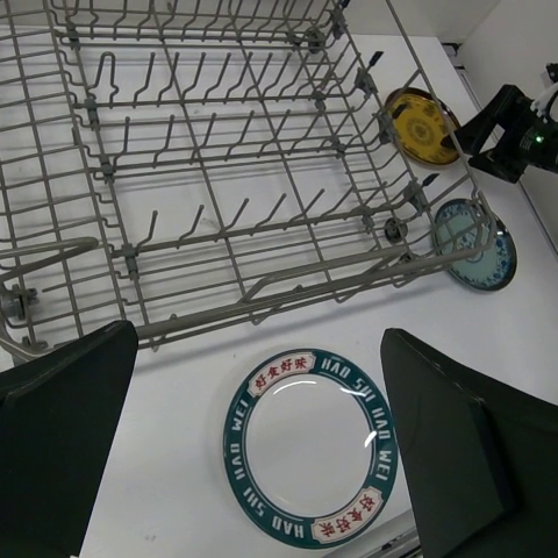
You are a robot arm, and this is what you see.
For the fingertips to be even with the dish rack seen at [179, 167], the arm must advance 0.375m.
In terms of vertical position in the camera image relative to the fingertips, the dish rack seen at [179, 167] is further up.
